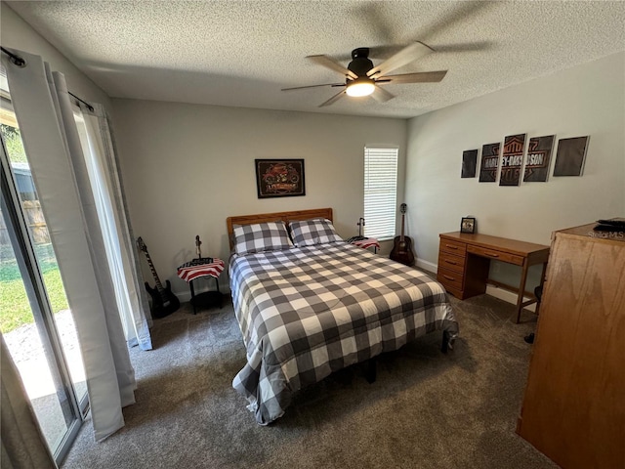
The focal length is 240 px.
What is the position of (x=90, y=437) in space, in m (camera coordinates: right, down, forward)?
(-1.37, 1.25, 1.51)

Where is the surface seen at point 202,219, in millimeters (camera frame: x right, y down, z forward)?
(-1428, -197, 3182)

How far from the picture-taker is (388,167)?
417 centimetres

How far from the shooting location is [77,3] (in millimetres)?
1253

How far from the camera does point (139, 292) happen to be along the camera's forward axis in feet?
7.84

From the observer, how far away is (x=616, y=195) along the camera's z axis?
2.06 m

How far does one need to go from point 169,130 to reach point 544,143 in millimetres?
4045

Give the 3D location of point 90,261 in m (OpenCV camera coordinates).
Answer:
(-1.28, 0.15, 1.41)

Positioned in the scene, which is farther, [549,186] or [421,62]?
[549,186]

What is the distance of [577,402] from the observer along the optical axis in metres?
1.20

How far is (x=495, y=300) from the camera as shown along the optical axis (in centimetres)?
298

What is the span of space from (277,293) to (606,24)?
2.85 m

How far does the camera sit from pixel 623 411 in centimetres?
105

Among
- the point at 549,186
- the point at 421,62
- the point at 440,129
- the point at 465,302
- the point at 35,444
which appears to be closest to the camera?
the point at 35,444

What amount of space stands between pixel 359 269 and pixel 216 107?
2.58 metres

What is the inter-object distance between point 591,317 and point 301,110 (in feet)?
11.1

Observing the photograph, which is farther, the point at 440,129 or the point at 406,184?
the point at 406,184

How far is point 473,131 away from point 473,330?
7.89ft

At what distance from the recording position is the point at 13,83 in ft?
3.72

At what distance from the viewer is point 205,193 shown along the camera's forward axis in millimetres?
3141

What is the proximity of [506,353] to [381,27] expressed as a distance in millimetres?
2688

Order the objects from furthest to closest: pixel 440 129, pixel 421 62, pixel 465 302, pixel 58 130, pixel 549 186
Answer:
1. pixel 440 129
2. pixel 465 302
3. pixel 549 186
4. pixel 421 62
5. pixel 58 130

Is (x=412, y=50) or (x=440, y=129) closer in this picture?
(x=412, y=50)
